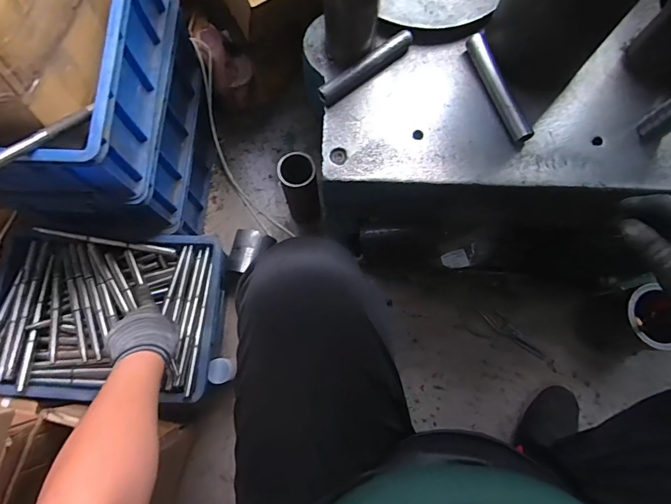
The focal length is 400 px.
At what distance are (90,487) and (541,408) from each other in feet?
2.475

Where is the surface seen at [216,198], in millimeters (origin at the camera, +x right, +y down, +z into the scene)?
(-280, -125, 957)

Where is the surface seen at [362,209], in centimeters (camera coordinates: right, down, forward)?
(6.0, -9.1, 87.1)

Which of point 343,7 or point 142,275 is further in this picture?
point 142,275

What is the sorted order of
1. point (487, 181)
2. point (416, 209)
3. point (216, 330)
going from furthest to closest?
1. point (416, 209)
2. point (216, 330)
3. point (487, 181)

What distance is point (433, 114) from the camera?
0.502 m

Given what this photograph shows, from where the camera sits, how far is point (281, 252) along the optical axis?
16.51 inches

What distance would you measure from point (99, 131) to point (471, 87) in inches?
18.85

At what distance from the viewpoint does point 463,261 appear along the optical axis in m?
0.824

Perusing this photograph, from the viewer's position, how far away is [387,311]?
892mm

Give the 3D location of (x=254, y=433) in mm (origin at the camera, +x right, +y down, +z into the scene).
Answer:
(-86, 194, 434)

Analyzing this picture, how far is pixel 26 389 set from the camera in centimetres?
71.1

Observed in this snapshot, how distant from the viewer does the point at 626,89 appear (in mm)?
523

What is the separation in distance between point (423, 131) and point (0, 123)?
0.531 m

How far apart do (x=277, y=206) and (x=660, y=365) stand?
928 millimetres

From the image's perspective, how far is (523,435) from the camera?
2.487 ft

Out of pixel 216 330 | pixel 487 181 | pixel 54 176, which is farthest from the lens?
pixel 216 330

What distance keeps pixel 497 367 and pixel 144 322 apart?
707 mm

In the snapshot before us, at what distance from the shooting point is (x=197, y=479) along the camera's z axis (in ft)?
2.643

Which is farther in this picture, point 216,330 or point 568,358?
point 568,358

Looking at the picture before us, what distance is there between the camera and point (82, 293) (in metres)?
0.748

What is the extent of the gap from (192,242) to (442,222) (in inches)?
19.91

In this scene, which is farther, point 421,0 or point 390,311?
point 390,311
